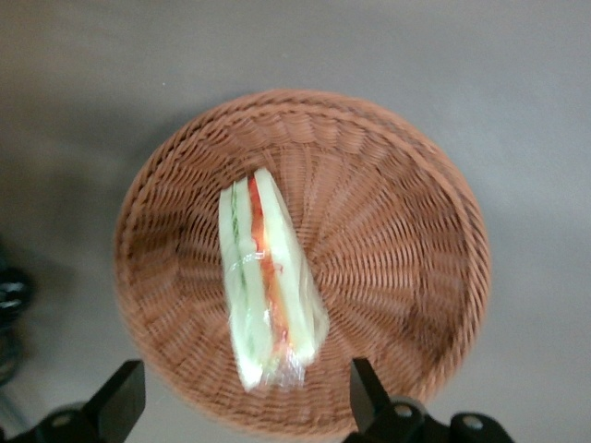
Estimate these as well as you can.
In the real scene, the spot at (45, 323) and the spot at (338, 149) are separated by 34cm, point to point.
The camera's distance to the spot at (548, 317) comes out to 33cm.
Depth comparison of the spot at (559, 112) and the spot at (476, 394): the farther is the spot at (476, 394).
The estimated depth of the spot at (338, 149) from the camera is 29cm.
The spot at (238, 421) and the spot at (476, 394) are 23cm apart.
